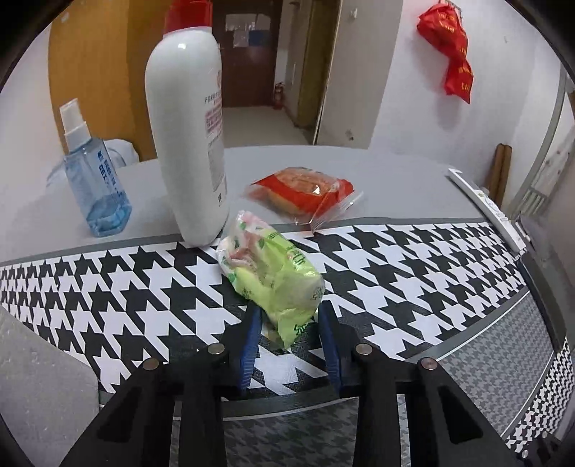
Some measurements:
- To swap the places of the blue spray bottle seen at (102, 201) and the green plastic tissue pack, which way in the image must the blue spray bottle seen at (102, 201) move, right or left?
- Right
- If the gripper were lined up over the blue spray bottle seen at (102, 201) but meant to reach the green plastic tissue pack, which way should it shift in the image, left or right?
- Right
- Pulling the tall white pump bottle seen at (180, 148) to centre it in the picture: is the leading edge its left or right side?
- Right
